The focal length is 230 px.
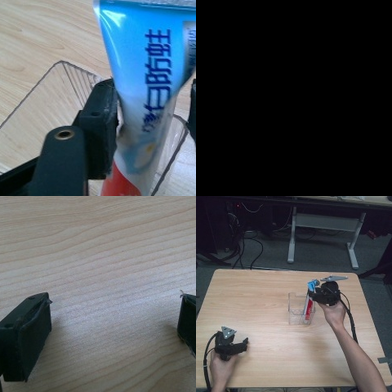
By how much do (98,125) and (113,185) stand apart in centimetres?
6.4

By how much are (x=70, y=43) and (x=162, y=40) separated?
305 mm

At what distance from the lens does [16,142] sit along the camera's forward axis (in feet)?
0.58

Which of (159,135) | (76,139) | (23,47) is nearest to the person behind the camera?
(76,139)

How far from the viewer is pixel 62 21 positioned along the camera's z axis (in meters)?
0.41

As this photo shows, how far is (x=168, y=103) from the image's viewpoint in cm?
8.2

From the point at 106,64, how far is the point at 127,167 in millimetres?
234

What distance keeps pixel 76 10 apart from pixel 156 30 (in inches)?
14.59

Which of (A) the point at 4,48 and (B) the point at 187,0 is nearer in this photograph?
(B) the point at 187,0

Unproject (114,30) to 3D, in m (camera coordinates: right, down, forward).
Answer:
(0.006, -0.025, 0.082)

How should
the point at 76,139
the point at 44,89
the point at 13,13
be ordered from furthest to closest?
1. the point at 13,13
2. the point at 44,89
3. the point at 76,139

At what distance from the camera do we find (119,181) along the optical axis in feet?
0.39

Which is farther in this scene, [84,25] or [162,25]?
[84,25]

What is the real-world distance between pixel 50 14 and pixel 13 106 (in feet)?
0.64

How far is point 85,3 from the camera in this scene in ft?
1.39

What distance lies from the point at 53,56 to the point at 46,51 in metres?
0.02

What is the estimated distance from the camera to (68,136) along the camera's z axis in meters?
0.07

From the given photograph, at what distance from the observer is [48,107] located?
188 mm

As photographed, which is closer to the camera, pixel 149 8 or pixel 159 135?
pixel 149 8

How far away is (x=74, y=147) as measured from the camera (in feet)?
0.22

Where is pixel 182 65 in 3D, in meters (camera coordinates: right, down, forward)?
(0.030, -0.011, 0.077)

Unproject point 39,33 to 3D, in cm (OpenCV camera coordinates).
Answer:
(-9.5, -10.7, 39.6)

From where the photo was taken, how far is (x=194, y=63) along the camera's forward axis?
7.7cm
